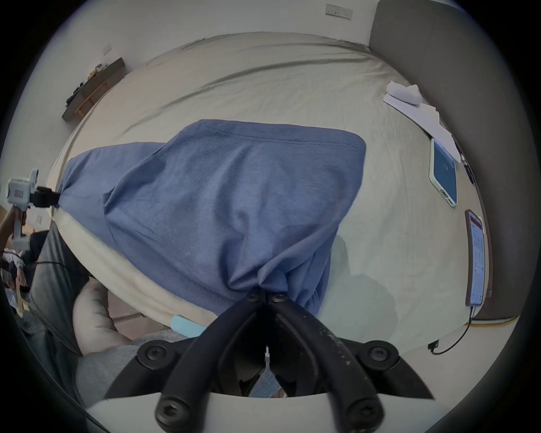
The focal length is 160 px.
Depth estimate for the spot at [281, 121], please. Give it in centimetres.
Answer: 18.6
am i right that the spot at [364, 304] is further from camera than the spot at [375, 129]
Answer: No.
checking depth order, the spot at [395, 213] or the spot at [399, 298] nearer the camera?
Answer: spot at [399, 298]
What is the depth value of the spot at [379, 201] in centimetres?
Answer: 14.5
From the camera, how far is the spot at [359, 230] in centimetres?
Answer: 13.7
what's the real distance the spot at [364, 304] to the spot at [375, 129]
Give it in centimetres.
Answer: 22.9
